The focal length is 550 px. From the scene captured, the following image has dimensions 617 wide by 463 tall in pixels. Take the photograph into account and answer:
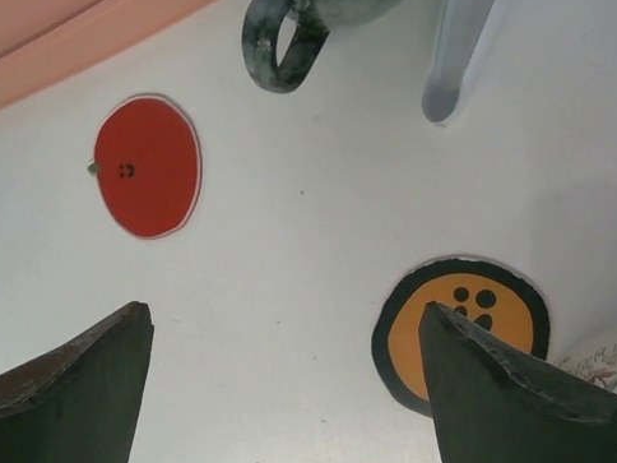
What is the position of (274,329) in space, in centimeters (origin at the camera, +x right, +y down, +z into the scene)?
(-2.0, 5.8, 32.1)

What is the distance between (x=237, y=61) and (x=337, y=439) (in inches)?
8.84

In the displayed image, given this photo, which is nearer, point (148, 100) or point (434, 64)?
point (434, 64)

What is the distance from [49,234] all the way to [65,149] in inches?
2.36

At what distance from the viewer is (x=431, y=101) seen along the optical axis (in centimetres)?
26.6

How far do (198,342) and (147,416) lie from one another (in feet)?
0.22

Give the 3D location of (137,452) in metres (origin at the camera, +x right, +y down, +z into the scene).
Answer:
(-0.116, 0.148, 0.361)

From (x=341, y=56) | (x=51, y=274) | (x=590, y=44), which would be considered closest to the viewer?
(x=590, y=44)

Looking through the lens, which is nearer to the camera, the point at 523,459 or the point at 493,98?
the point at 523,459

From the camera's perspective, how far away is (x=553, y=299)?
0.27 m

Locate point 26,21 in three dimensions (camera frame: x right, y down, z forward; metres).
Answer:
(-0.183, -0.136, 0.352)

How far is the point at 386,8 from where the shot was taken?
0.874ft

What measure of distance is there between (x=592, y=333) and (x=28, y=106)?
0.37 metres

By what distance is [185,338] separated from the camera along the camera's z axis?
342 millimetres

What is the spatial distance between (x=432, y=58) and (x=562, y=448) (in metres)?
0.24

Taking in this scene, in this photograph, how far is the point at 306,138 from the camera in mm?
307

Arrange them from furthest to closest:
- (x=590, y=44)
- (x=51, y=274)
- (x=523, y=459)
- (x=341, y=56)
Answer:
(x=51, y=274), (x=341, y=56), (x=590, y=44), (x=523, y=459)

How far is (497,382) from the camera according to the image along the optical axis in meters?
0.09

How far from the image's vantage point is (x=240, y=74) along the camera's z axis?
0.32 metres

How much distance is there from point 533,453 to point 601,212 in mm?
210

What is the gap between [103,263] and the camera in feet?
1.19

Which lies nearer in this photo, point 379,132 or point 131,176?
point 379,132

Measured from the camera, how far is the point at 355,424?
307 mm
